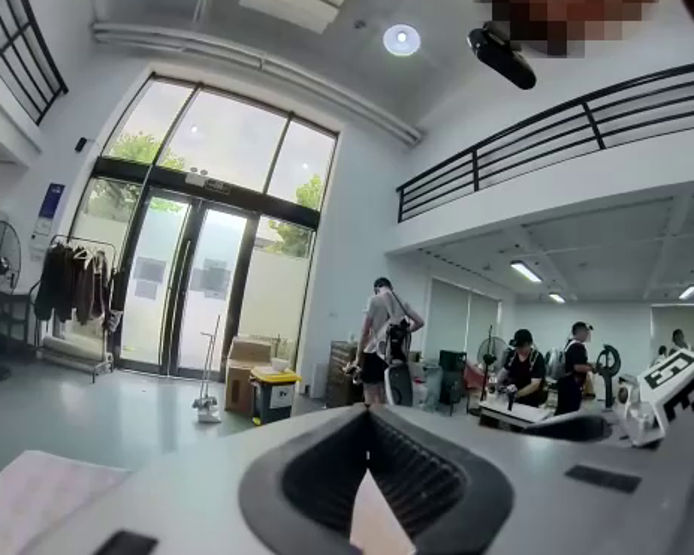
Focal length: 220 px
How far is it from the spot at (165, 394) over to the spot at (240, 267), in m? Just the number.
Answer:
1.83
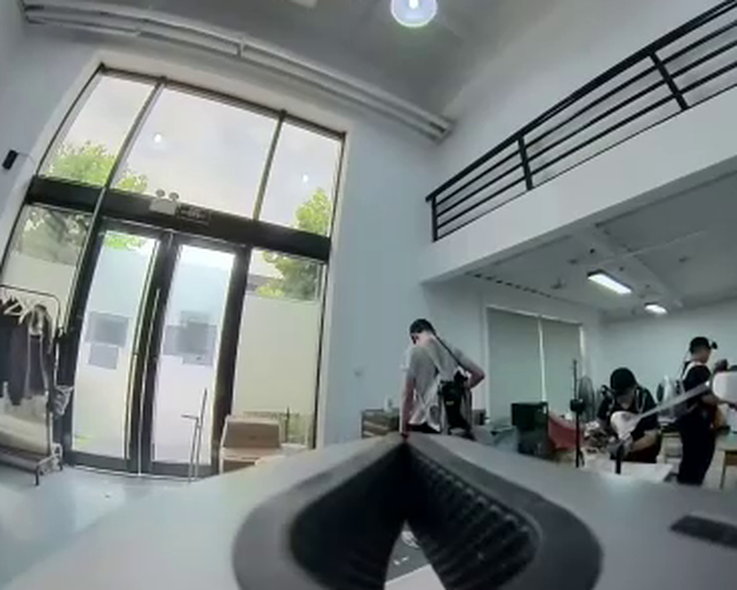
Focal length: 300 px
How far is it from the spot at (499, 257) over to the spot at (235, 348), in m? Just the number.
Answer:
2.80
